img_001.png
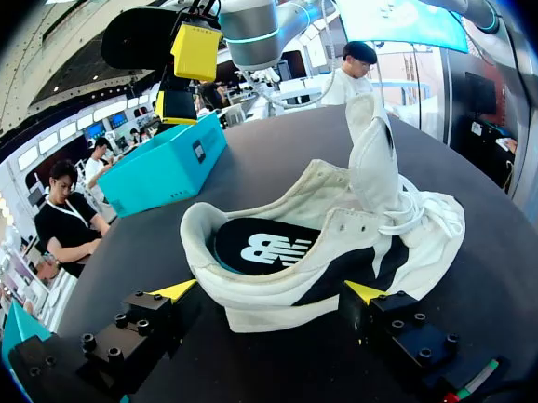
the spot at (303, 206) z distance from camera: 16.5 cm
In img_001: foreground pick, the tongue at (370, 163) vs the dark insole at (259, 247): The tongue
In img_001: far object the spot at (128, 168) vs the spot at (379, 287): The spot at (128, 168)
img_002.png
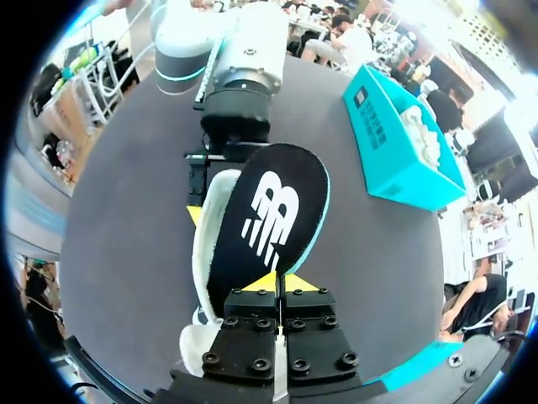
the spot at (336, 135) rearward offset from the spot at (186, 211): 13.7 cm
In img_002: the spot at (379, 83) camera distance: 39.0 cm
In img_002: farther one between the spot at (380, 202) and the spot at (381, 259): The spot at (380, 202)
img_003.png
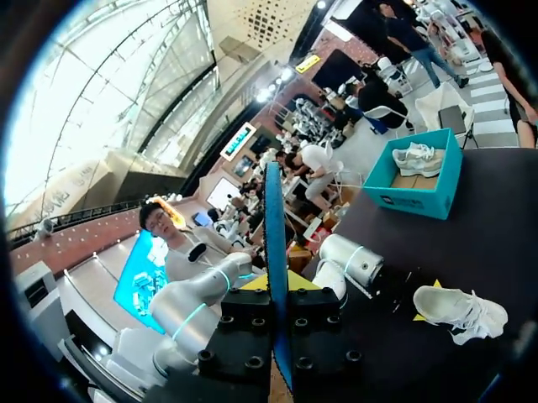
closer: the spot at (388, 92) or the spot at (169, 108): The spot at (388, 92)
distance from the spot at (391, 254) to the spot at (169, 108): 650.1 cm
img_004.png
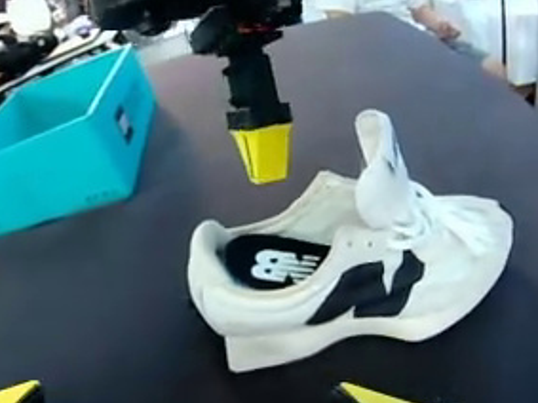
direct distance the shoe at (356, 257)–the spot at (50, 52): 241.3 cm
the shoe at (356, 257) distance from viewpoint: 26.8 cm
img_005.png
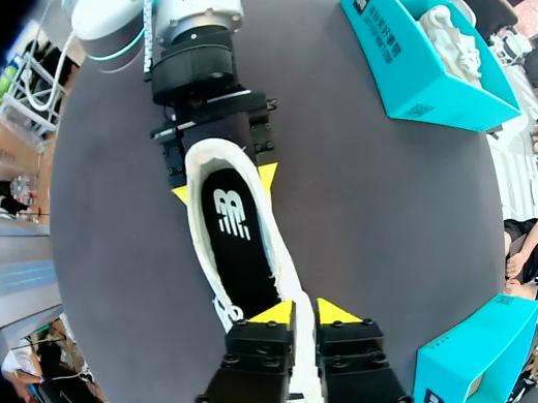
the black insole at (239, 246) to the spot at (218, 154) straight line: 10.4 cm
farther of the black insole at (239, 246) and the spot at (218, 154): The black insole at (239, 246)
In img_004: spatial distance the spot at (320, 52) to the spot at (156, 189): 51.1 cm
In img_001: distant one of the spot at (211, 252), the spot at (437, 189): The spot at (437, 189)
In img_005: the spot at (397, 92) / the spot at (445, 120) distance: 12.7 cm
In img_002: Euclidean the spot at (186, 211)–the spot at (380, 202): 36.9 cm
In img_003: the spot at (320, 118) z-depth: 443.8 cm
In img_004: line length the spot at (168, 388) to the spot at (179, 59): 92.0 cm
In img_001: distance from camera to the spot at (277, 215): 16.7 cm
